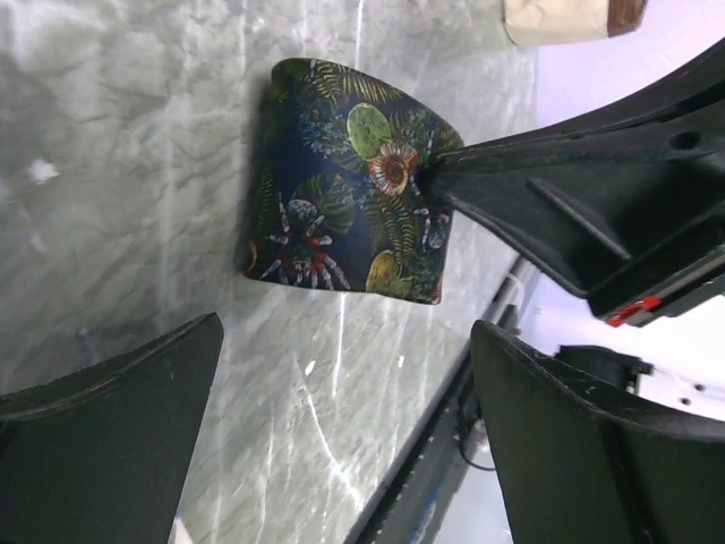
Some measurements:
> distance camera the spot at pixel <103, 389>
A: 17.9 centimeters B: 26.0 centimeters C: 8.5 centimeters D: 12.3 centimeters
C
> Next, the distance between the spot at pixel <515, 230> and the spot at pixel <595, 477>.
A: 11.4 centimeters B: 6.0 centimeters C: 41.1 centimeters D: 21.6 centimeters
A
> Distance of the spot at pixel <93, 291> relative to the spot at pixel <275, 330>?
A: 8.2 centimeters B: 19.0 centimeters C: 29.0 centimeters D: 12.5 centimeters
A
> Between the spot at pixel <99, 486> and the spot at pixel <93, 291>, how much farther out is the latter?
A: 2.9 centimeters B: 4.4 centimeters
B
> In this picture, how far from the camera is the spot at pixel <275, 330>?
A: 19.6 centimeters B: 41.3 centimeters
A
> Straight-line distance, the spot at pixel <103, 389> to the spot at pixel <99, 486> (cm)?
1.8 centimeters
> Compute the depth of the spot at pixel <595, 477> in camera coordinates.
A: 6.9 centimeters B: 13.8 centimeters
A
